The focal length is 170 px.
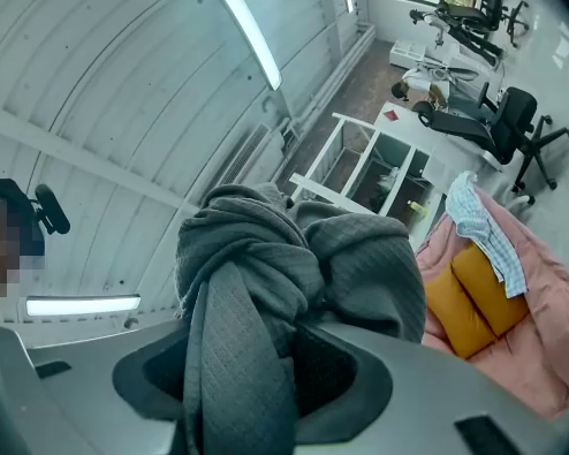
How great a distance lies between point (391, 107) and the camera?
72.96 inches

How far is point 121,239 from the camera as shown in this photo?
137.9 cm

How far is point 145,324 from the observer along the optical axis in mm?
2059

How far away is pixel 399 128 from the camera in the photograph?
5.807 ft

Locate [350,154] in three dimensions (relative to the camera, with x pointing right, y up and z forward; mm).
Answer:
(1019, 1086, 2529)

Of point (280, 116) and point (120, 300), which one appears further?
point (280, 116)

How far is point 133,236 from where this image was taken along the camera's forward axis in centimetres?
149.8

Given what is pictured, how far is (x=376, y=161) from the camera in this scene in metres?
2.369

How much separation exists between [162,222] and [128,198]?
55.6cm

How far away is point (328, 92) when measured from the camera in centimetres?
260.7

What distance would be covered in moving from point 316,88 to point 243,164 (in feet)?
7.691

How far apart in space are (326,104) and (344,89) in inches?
26.88

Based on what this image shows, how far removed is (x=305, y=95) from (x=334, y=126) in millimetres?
806

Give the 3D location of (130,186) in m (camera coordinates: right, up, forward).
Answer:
(-1.281, 0.374, 1.110)

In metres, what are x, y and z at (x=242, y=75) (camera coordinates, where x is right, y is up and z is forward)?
(-0.413, 1.788, 1.632)

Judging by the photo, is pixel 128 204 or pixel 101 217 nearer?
pixel 101 217

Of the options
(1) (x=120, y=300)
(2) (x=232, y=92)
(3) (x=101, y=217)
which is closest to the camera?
(3) (x=101, y=217)

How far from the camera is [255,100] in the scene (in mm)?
1997

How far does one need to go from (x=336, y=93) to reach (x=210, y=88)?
2518 mm

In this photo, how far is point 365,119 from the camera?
2610 mm

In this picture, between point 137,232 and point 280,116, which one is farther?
point 280,116

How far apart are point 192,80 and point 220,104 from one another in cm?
43.1

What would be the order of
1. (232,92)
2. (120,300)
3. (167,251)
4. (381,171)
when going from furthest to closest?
1. (381,171)
2. (167,251)
3. (232,92)
4. (120,300)
